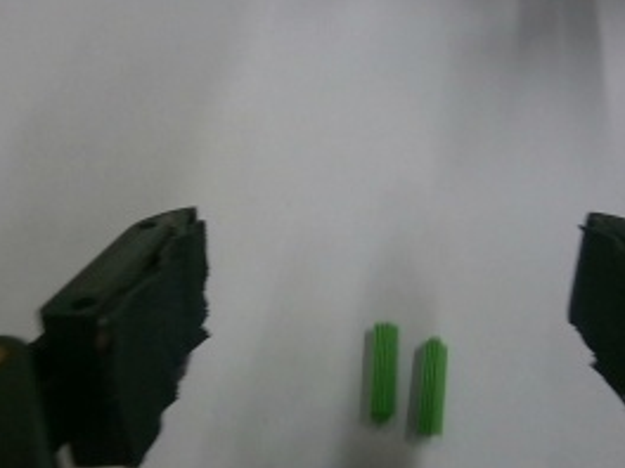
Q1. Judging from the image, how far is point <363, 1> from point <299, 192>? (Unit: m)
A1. Roughly 0.097 metres

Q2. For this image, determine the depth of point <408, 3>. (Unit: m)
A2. Roughly 0.212 metres

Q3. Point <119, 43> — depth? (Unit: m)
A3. Roughly 0.178 metres

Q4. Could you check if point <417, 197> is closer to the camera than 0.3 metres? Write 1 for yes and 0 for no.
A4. 1

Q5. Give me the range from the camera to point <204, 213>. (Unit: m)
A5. Roughly 0.154 metres

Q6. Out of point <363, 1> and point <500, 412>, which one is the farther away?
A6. Point <363, 1>

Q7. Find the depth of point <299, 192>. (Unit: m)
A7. Roughly 0.163 metres

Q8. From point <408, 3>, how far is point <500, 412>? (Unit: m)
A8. Roughly 0.163 metres

